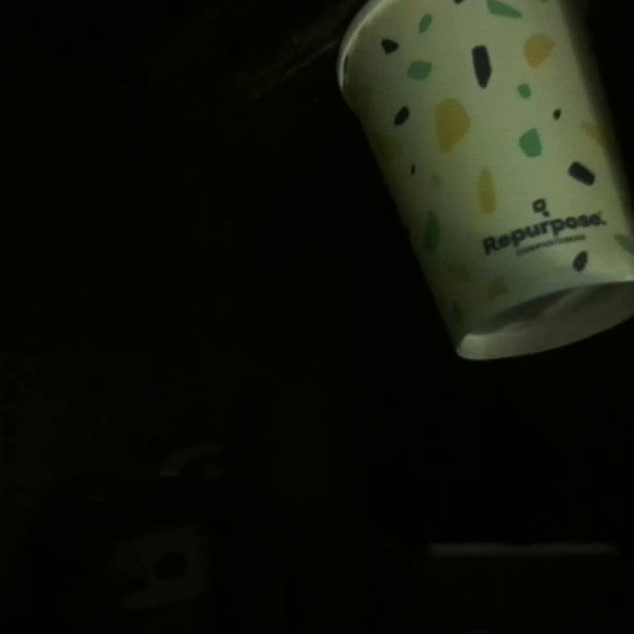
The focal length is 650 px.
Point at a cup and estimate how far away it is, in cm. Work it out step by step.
Position in the image: (501, 176)
Edge pixels: (393, 198), (603, 126)
Apparent size = √((603 - 393)² + (198 - 126)²) = 222 px
Real size ≈ 6.7 cm
Distance from the camera = focal length × real size / apparent size = 650 × 6.7 / 222 = 19.6 cm
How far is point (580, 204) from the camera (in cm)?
18.0
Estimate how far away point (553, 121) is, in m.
0.188
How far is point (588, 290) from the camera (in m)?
0.190
